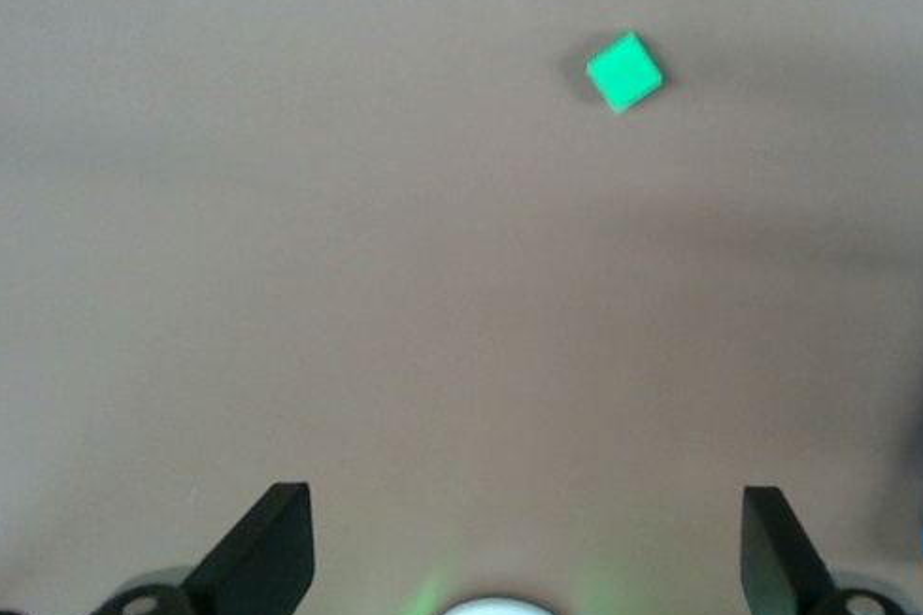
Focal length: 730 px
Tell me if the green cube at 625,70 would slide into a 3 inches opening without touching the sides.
Yes.
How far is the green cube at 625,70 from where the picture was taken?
46.0 centimetres.
